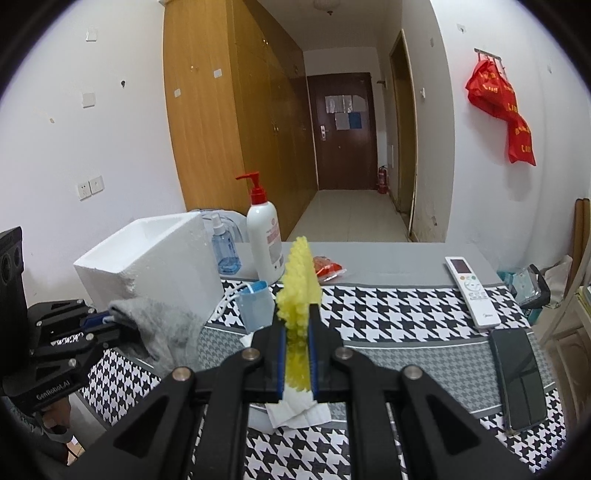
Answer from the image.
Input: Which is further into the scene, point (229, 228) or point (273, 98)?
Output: point (273, 98)
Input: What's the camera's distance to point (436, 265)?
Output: roughly 39.0 cm
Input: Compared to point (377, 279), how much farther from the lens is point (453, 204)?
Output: roughly 65.0 cm
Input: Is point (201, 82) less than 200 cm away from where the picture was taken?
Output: yes
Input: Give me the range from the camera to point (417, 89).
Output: roughly 123.4 cm
